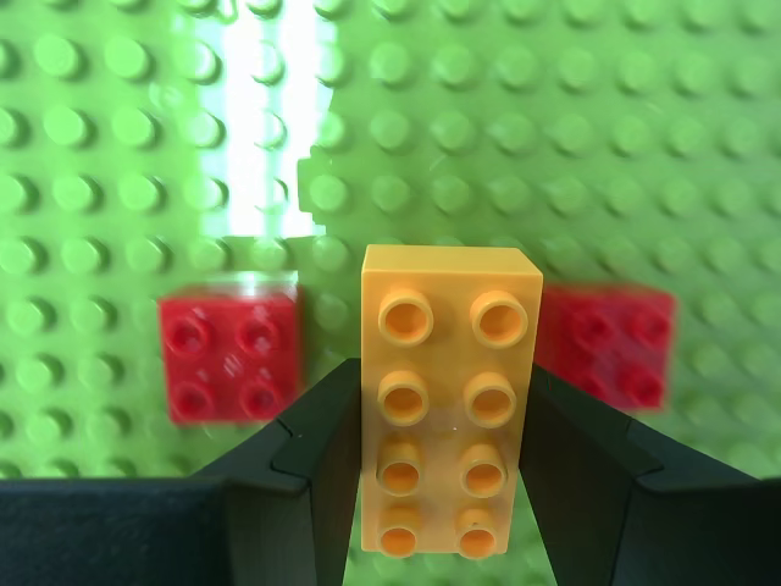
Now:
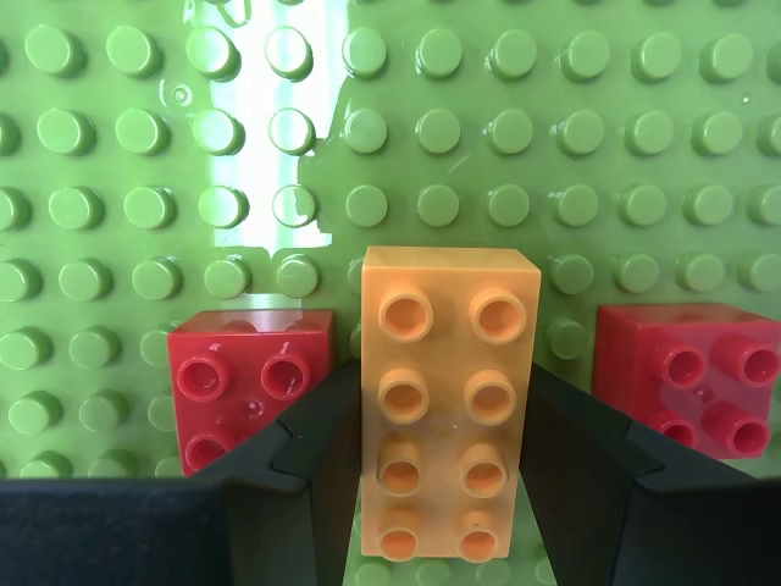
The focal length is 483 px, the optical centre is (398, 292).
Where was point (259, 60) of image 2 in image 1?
[240, 69]
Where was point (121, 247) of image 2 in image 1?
[117, 227]
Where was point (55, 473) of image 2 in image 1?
[58, 429]
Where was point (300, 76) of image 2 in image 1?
[274, 82]
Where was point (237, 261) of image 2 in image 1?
[219, 241]
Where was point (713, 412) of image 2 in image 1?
[622, 373]
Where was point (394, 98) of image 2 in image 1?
[354, 102]
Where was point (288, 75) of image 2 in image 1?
[263, 81]
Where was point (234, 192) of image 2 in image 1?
[216, 181]
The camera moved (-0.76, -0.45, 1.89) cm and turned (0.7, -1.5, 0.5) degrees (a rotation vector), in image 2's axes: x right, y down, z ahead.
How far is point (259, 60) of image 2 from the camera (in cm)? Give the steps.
Same point in image 1: (240, 69)
Lens distortion: small
Without the rotation = (240, 69) rotated by (-0.7, 1.5, -0.5) degrees = (253, 79)
Parallax in y = 79 − 60 = 19 px
Pixels from centre = 79 − 292 = -213 px
Depth = (focal length × move down − pixels from centre × move ahead) ÷ parallax = (483 × (-0.45) − (-213) × 1.89) ÷ 19 = (-217.35 − (-402.57)) ÷ 19 = 185.22 ÷ 19 = 9.7 cm
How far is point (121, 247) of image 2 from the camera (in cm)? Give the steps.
Same point in image 1: (117, 227)
Lens distortion: small
Without the rotation = (117, 227) rotated by (-0.7, 1.5, -0.5) degrees = (134, 236)
Parallax in x = 134 − 121 = 13 px
Pixels from centre = 134 − 398 = -264 px
Depth = (focal length × move right − pixels from centre × move ahead) ÷ parallax = (483 × (-0.76) − (-264) × 1.89) ÷ 13 = (-367.08 − (-498.96)) ÷ 13 = 131.88 ÷ 13 = 10.1 cm
